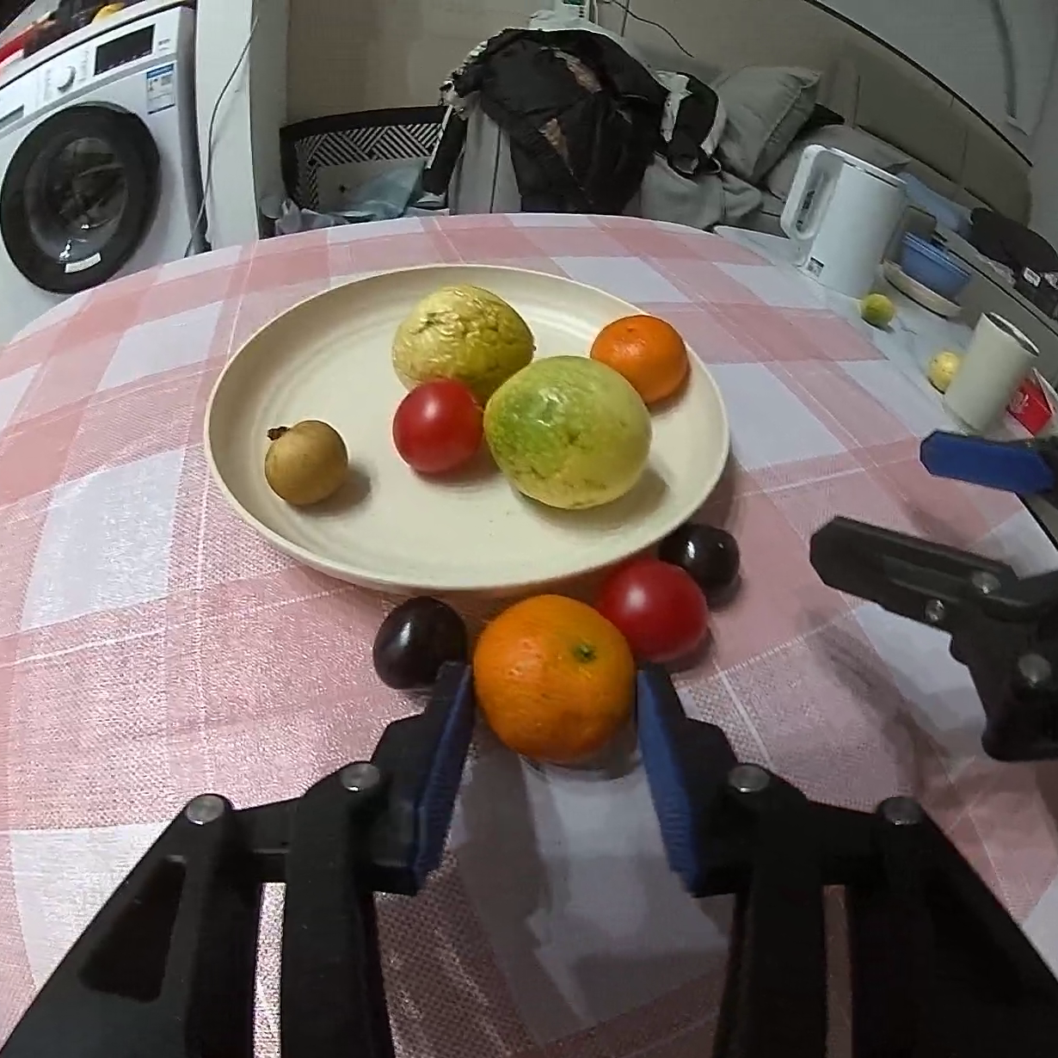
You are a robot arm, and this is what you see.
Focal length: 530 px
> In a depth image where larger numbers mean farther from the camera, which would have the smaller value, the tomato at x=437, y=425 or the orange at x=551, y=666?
The orange
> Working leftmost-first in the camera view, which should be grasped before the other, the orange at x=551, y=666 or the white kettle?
The orange
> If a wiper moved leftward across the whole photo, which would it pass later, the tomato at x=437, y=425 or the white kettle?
The tomato
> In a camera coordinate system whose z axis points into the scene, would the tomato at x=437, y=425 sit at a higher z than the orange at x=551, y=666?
Yes
